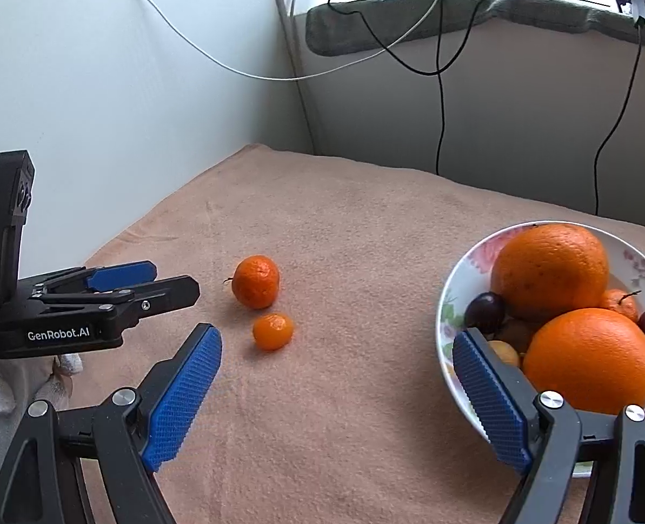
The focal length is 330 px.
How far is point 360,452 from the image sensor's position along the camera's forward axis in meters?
0.158

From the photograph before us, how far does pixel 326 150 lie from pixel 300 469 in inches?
21.44

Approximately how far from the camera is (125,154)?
1.138ft

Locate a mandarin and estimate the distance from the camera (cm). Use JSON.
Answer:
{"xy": [256, 282], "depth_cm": 23.7}

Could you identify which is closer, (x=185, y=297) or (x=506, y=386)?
(x=506, y=386)

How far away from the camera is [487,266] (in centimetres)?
20.2

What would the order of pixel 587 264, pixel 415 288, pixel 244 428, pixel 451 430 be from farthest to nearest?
pixel 415 288, pixel 244 428, pixel 451 430, pixel 587 264

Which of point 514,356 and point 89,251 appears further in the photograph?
point 89,251

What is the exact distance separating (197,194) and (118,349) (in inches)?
9.42

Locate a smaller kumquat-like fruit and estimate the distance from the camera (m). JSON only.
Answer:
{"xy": [273, 331], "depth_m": 0.215}

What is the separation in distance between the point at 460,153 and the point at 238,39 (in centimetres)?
37.3

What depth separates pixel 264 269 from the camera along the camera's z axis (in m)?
0.242

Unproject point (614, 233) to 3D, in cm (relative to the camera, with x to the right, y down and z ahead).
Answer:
(26.2, -2.0, 21.2)

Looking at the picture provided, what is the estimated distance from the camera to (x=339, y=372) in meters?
0.201

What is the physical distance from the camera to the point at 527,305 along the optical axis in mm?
152

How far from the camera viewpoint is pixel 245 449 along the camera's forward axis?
17.1 cm

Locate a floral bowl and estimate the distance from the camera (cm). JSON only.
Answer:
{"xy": [459, 271], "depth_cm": 19.7}

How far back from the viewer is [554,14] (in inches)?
8.83

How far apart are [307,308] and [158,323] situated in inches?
5.30

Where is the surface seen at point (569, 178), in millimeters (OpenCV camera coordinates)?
(324, -104, 339)
